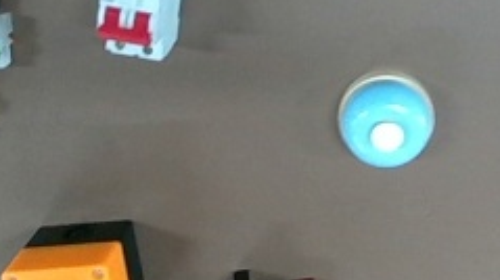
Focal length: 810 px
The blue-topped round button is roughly 0.062 meters across.
